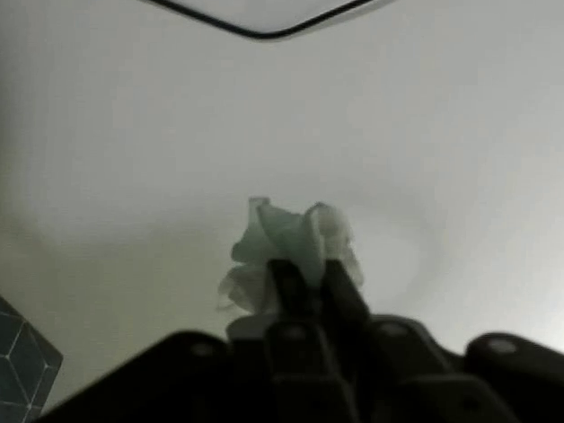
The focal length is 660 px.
**What distance is pixel (260, 197) from the camera at?**
18.0 in

**Work out how far pixel (16, 335) is from the camera's viewpoint.**
20.3 in

**How far into the scene is pixel (348, 126), counting from the camera?**
16.7 in

**What depth does the camera see pixel (122, 359) at?**
22.1 in

